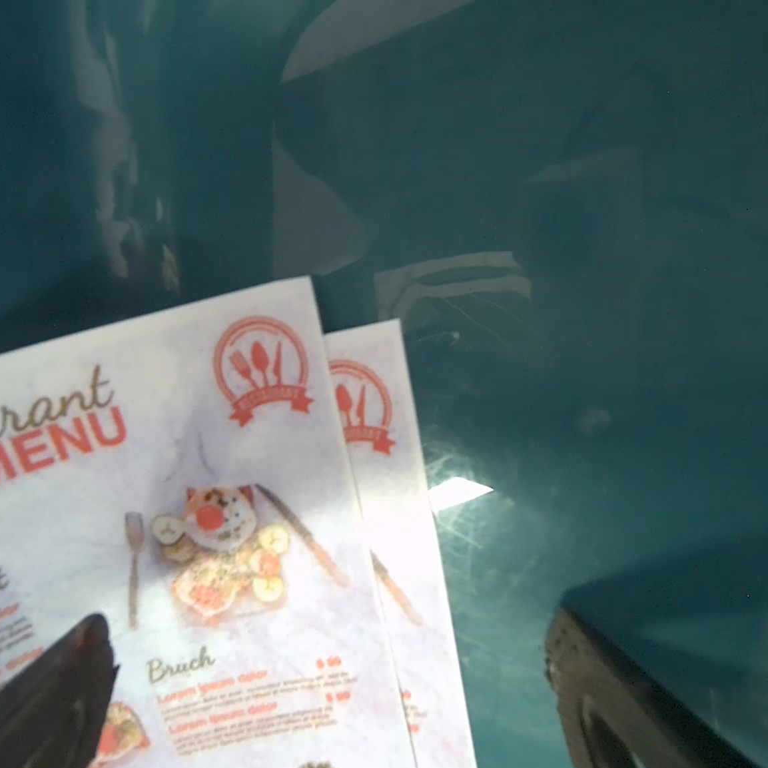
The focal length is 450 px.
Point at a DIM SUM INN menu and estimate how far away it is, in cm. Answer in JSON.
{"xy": [368, 354], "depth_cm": 9.2}
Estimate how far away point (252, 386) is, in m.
0.094
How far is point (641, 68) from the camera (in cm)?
6.6
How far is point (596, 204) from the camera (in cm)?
7.2
